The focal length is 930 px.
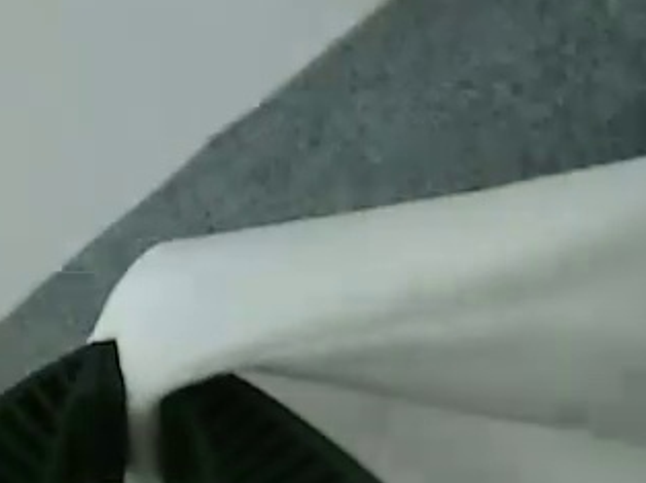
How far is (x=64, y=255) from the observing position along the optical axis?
1.896 feet

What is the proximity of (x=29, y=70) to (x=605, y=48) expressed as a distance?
0.285 metres

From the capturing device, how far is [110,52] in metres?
0.491

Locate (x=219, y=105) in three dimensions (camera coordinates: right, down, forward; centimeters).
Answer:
(-6.1, -8.0, 54.2)

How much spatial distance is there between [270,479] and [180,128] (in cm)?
45.8

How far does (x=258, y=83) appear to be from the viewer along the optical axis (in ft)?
1.767

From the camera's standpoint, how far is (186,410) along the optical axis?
11.7cm

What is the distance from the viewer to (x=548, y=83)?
1.466 feet

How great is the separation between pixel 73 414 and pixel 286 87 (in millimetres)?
441

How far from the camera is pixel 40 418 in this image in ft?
0.364

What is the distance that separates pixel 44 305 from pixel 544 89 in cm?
32.5

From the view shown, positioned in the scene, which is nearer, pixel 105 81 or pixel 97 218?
pixel 105 81

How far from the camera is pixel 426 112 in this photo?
0.478 m

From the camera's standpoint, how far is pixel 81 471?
4.42 inches

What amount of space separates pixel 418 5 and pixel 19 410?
1.428 feet

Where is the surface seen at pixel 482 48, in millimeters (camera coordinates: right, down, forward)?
(78, -96, 475)

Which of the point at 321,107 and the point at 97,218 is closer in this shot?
the point at 321,107

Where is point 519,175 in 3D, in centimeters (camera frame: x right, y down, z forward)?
(8.7, -3.0, 43.5)

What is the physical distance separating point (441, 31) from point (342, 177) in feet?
0.300

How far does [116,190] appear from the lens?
56.2cm
